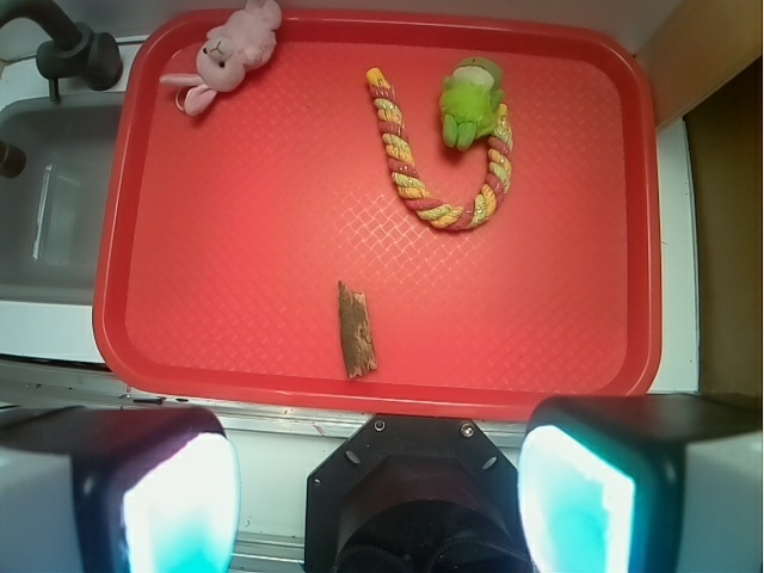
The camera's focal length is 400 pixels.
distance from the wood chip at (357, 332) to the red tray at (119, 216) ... 201 mm
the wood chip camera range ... 271 mm
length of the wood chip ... 61 mm
